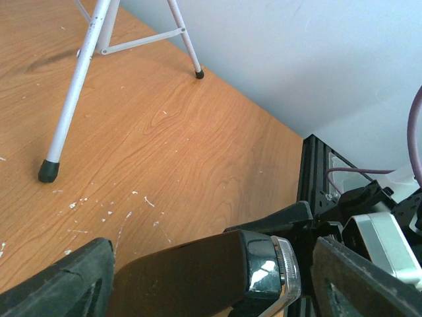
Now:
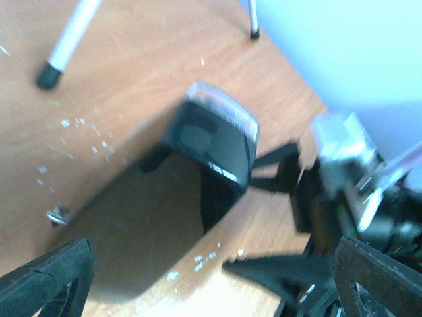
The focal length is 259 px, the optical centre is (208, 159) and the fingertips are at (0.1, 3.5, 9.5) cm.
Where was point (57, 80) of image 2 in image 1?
[56, 172]
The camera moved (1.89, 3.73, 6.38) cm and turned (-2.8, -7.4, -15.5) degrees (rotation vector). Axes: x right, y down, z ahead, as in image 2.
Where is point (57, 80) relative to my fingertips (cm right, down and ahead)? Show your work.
Match in image 1: (56, 172)
Lens distortion: small
Without the rotation = (56, 172) rotated by (2.8, 7.4, 15.5) degrees = (101, 125)
Disparity in y = 125 - 80 = 45 px
Pixels from centre = 125 - 159 = -34 px
Depth = (focal length * move down - pixels from centre * move ahead) / disparity = (259 * 3.73 - (-34) * 6.38) / 45 = (966.07 - (-216.92)) / 45 = 1182.99 / 45 = 26.3 cm
Right of the camera: about -15.7 cm
Down from the camera: about -8.0 cm
Offset = (right, down, depth) - fingertips = (-15.7, -8.0, 26.3) - (0.1, 3.5, 9.5) = (-15.8, -11.5, 16.8) cm
Would closing now pinch that exact spot? no
